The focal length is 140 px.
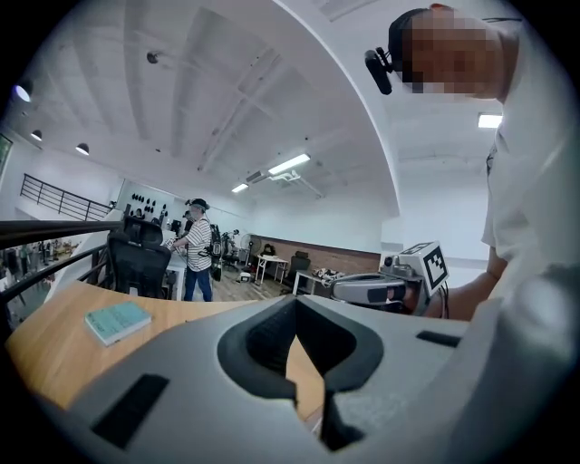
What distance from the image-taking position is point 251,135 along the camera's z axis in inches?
106.83

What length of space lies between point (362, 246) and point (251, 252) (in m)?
3.955

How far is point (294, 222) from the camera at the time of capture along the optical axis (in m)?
4.334

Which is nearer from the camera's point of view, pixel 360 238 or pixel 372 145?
pixel 372 145

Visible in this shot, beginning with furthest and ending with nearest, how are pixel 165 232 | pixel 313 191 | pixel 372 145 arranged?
pixel 313 191, pixel 165 232, pixel 372 145

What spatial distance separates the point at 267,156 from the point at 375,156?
2.972 meters

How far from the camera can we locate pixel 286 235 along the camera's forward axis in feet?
14.504

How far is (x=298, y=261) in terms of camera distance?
3514mm

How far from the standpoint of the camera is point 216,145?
3052mm

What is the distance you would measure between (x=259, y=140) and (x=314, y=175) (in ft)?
5.427

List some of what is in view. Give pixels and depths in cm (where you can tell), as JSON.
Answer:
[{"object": "striped shirt", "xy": [195, 258], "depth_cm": 155.8}, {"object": "black chair", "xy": [139, 264]}]

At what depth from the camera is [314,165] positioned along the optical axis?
3127mm

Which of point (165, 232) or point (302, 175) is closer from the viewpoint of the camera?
point (165, 232)

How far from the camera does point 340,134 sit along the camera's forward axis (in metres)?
2.173

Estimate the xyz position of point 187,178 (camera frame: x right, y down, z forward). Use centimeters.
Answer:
(-412.8, -202.7, 448.2)

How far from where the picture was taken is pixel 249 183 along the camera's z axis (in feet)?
12.701

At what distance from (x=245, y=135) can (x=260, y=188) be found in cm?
233.3

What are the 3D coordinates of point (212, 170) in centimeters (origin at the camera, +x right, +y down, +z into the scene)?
(-310.4, -233.6, 472.2)
